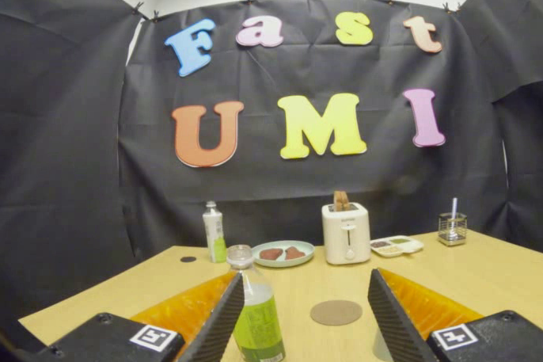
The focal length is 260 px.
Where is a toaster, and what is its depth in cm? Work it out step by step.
Pixel: (346, 233)
Edge pixels: (324, 235), (369, 231)
Size in pixels = sqrt((369 - 324)^2 + (235 - 231)^2) = 45 px
Actual size ≈ 12.3 cm
Depth = focal length * actual size / size in pixels = 260 * 12.3 / 45 = 71.1 cm
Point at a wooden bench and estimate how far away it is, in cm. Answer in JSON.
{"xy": [508, 280], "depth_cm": 36.0}
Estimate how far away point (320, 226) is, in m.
0.953
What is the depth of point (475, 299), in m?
0.335
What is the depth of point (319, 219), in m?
0.956
